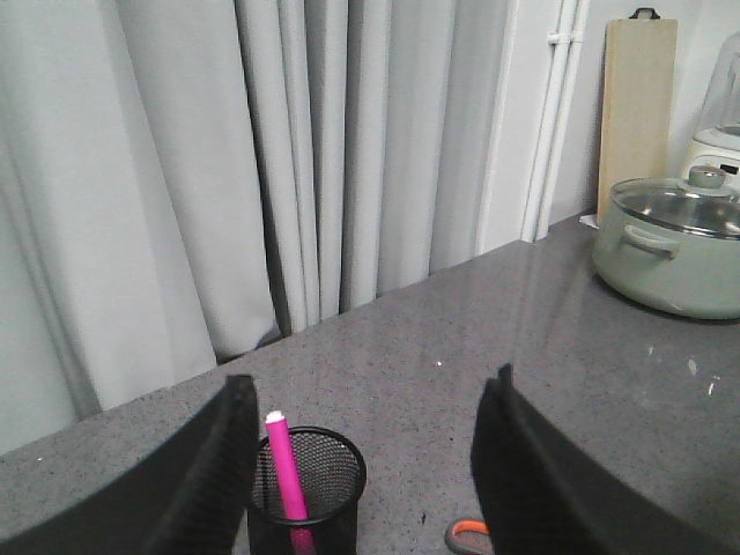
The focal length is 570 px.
Operator: Distance between the spot at (678, 155) and the spot at (664, 293) please
Measure in millimetres. Answer in JSON.
Robot: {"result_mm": 666}
Operator: Compared with the spot at (161, 478), is the wooden board near (638, 104) closer to the camera? Answer in JSON.
Robot: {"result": false}
Operator: Say whether the spot at (590, 103) sits closer to the lens than the spot at (275, 176) does. Answer in JSON.
Robot: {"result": false}
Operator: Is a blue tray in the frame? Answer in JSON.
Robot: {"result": false}
Operator: Point to a lidded pale green pot, then give the depth in millimetres. Answer in JSON.
Robot: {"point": [675, 249], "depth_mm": 759}
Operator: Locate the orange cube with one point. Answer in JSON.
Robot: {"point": null}
